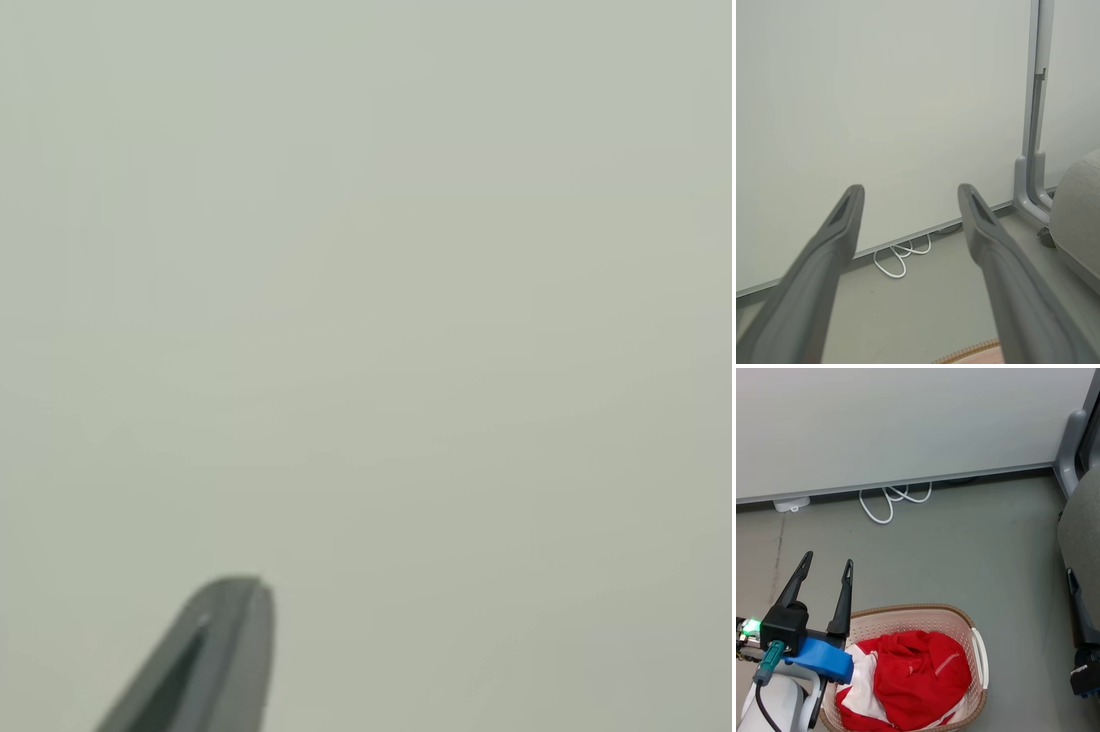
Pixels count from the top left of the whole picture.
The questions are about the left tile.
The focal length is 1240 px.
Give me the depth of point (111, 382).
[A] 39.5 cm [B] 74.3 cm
B
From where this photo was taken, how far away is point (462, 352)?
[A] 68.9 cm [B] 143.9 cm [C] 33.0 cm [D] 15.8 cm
A
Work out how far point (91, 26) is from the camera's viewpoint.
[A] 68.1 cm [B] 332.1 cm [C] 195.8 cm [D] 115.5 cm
A
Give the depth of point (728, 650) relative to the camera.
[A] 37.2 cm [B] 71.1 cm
B
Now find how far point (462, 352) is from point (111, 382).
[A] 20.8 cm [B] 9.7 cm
A
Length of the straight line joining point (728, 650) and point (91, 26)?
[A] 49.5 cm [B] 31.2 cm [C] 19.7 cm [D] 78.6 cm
A
